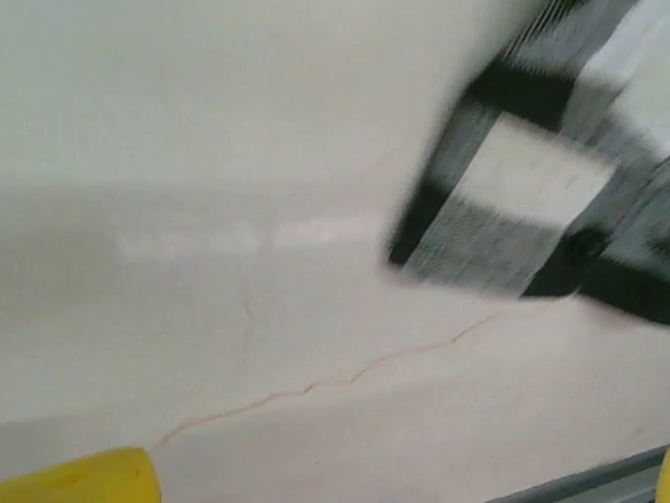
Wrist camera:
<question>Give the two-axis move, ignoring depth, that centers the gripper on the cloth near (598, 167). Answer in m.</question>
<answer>Right by 0.048 m and up by 0.030 m.</answer>
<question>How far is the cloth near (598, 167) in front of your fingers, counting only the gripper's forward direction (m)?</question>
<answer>0.071 m.</answer>
